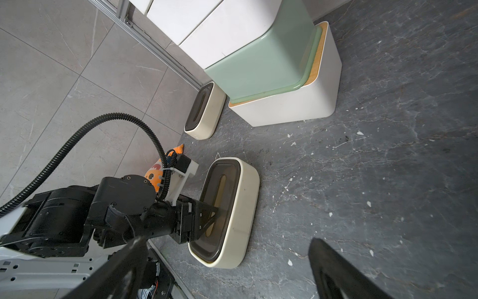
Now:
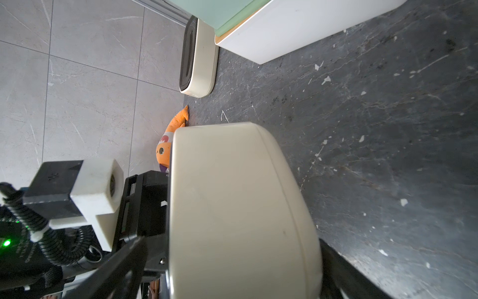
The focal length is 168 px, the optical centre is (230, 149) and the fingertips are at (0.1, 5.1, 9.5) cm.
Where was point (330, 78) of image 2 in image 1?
[295, 143]
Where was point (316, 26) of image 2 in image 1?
[290, 114]
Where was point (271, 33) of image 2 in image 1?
[266, 111]
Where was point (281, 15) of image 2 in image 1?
[273, 104]
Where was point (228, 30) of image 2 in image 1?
[240, 102]
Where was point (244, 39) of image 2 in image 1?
[249, 109]
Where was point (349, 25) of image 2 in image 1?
[306, 118]
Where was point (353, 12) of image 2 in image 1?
[308, 113]
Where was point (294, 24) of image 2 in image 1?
[279, 110]
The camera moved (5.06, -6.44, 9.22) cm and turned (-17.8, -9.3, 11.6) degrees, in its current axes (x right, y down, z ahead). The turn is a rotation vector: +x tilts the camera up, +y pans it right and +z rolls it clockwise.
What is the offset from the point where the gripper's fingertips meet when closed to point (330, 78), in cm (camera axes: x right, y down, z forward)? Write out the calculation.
Same point in image 1: (295, 143)
Lens distortion: small, but non-square pixels can throw off triangulation
Depth by eye ≈ 20.4 cm
Right of the camera ≈ 12.2 cm
Down from the camera ≈ -8.1 cm
From the fingertips = (right, down, depth) − fingertips = (12.2, -8.1, 20.4) − (0.1, 5.1, 9.5) = (12.1, -13.2, 10.9) cm
Would closing now pinch that exact spot? no
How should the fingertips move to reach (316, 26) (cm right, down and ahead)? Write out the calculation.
Same point in image 1: (290, 114)
Lens distortion: small
Without the rotation = (290, 114) rotated by (17.8, 9.3, -11.6) degrees = (318, 30)
Disparity in y = 30 − 26 = 4 px, too small to triangulate
Depth by eye ≈ 18.8 cm
Right of the camera ≈ 9.7 cm
Down from the camera ≈ -13.0 cm
From the fingertips = (right, down, depth) − fingertips = (9.7, -13.0, 18.8) − (0.1, 5.1, 9.5) = (9.6, -18.1, 9.3) cm
Would closing now pinch that exact spot? no
